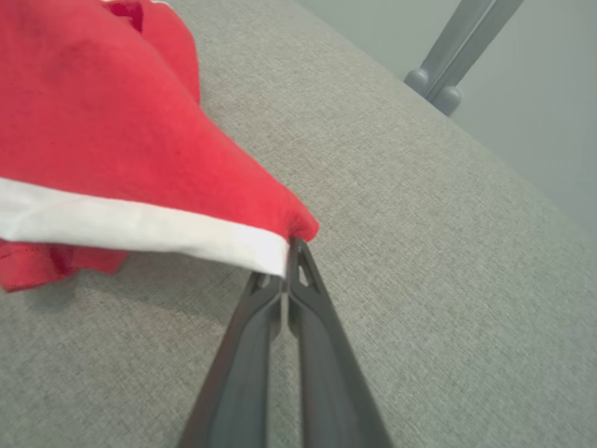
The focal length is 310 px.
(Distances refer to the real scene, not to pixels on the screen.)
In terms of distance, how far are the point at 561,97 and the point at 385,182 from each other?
17.23 inches

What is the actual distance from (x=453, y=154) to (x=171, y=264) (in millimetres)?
228

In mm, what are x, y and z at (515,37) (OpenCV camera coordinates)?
(314, -270, 455)

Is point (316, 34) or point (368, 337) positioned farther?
point (316, 34)

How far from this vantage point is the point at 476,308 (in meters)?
0.181

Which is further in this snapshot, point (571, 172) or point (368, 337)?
point (571, 172)

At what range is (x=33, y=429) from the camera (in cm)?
10.5

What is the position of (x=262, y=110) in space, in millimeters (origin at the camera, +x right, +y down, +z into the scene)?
(-25, -77, 208)

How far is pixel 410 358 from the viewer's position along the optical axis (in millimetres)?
156

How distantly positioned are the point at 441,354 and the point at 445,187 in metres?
0.116

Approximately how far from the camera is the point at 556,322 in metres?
0.197

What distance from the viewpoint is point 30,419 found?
10.6cm

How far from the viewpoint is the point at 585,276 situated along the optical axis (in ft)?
0.758

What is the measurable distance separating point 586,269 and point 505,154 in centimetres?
38.2

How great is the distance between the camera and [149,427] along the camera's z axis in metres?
0.115

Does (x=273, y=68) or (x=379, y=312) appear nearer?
(x=379, y=312)

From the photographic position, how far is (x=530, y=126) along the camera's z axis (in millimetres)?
509
